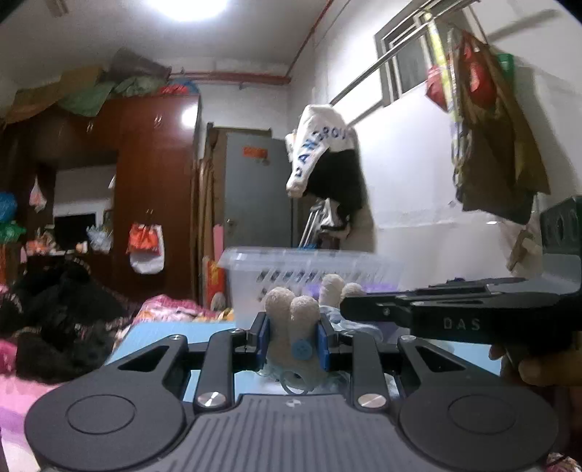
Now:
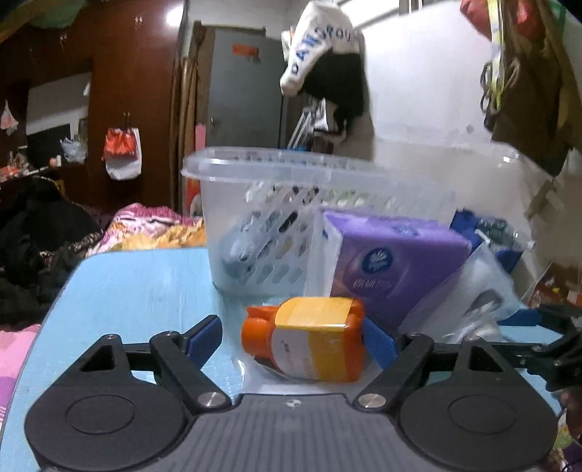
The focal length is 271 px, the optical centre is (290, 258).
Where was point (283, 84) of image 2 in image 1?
[289, 188]
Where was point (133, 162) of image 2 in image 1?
[156, 257]
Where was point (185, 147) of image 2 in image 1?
[204, 247]
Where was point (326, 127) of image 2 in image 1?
[331, 223]
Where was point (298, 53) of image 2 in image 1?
[300, 157]
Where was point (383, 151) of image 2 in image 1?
[384, 240]
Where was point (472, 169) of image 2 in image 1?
[459, 240]
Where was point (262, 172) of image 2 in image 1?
[269, 263]
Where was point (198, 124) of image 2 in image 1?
[216, 225]
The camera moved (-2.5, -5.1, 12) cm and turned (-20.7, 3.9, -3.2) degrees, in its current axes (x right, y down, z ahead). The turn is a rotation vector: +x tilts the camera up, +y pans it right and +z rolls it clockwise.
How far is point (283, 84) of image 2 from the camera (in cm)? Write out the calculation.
Match in image 1: (289, 188)
Lens distortion: too large to triangulate
Depth ≈ 110.3 cm
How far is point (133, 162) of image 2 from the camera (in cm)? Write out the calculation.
Match in image 1: (156, 257)
Lens distortion: too large to triangulate
Depth ≈ 188.4 cm
